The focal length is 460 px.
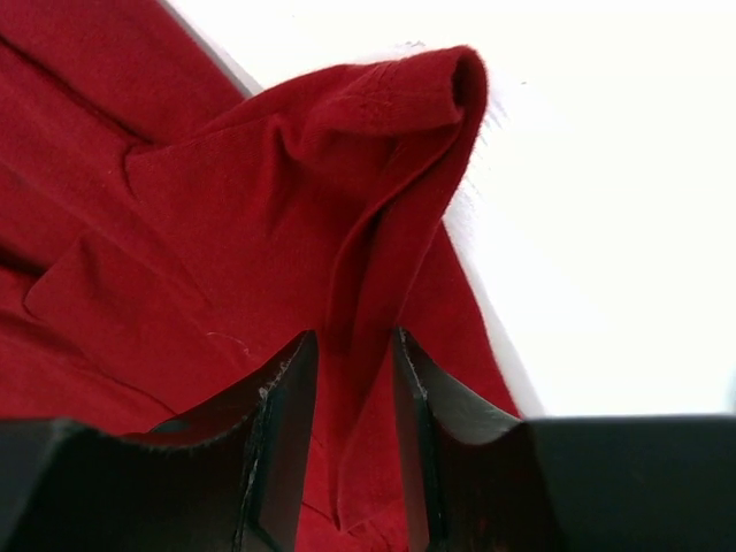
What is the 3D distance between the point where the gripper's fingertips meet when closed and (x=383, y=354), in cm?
1.6

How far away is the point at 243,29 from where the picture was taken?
13.6cm

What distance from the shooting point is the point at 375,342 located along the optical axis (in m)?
0.158

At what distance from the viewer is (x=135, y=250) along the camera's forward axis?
15.4cm

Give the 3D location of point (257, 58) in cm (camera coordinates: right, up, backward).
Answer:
(-3.5, 6.9, -14.0)

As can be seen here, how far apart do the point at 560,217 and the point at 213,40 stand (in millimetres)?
127

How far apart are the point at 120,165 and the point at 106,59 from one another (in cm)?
3.0

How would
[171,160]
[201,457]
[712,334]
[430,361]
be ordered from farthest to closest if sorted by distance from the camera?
[712,334], [171,160], [430,361], [201,457]

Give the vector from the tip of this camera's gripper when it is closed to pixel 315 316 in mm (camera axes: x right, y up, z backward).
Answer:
(-15, 6, -16)

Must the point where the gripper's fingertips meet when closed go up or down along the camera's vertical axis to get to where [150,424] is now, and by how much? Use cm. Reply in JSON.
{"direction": "down", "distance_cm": 4.9}

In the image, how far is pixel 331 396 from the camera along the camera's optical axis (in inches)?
6.91

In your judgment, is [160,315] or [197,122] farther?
[160,315]

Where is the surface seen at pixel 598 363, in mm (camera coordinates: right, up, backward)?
(95, -35, -189)

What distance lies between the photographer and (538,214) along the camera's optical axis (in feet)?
0.521

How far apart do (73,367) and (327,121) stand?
0.158m

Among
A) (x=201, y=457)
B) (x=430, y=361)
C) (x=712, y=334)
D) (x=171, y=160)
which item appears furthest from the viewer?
(x=712, y=334)

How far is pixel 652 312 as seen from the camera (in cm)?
17.5

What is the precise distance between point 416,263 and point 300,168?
0.047 metres

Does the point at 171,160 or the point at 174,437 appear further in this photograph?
the point at 171,160

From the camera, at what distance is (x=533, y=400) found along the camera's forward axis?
0.659ft

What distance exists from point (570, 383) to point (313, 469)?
123mm

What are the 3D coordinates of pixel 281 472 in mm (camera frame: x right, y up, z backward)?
(-18, -38, -89)

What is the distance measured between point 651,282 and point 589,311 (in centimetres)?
2.4

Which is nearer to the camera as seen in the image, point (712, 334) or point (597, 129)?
point (597, 129)

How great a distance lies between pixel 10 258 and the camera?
0.171 meters

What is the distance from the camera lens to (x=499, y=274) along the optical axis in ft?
0.561

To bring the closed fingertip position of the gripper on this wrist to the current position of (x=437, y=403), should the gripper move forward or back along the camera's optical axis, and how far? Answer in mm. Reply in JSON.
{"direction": "back", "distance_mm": 63}
